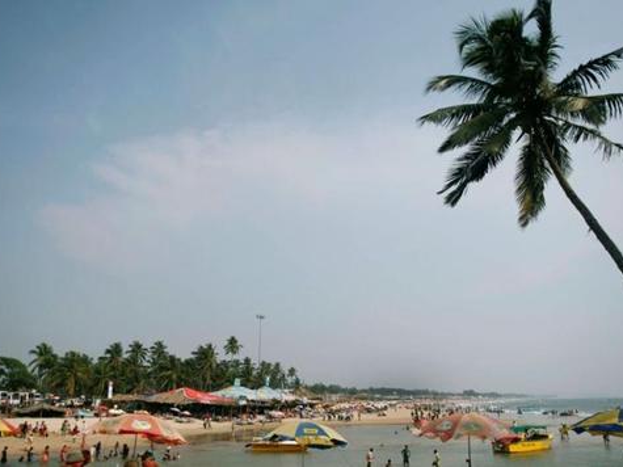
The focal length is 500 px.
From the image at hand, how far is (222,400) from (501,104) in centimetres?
4600

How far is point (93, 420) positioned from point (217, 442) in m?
11.5

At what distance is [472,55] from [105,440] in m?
37.1

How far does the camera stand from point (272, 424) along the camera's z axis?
6282 cm

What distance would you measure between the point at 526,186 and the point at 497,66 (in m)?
3.06

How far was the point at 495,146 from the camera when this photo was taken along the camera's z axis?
11.7 meters

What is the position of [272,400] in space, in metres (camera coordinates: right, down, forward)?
(-5.36, 22.49, 66.88)

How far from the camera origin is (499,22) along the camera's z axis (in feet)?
39.7

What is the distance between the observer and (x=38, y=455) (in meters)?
28.7

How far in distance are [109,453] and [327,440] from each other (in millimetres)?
24109

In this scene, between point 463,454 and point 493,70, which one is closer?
point 493,70

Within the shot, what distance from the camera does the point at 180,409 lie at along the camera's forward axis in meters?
63.2

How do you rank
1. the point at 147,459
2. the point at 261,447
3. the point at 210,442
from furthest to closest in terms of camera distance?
the point at 210,442
the point at 261,447
the point at 147,459

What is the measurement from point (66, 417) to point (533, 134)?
147ft

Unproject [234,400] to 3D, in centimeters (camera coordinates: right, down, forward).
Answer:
(-841, 1807, 5353)

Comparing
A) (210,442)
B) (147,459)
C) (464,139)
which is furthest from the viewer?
(210,442)

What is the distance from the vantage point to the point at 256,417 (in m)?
64.8

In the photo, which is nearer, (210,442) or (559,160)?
(559,160)

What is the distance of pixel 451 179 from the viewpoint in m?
12.3

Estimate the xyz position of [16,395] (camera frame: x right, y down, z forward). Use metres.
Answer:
(-40.09, 22.01, 65.93)

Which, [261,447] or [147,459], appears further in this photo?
[261,447]

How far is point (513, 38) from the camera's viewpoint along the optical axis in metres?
11.9

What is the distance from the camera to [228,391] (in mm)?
54219
